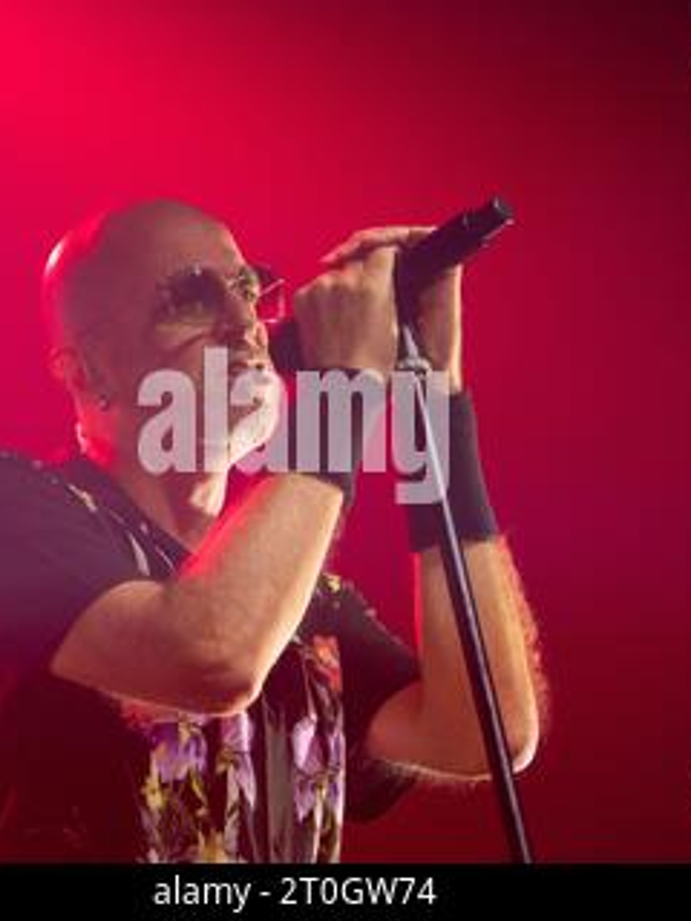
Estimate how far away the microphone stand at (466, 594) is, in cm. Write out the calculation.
Endpoints: (404, 325), (520, 862)
Physical size ≈ 35.8 cm
Size in the image = √((520 - 404)² + (862 - 325)²) = 549 px
Focal length ≈ 3500 px
Distance from the camera = focal length × physical size / size in the image = 3500 × 35.8 / 549 = 228.2 cm
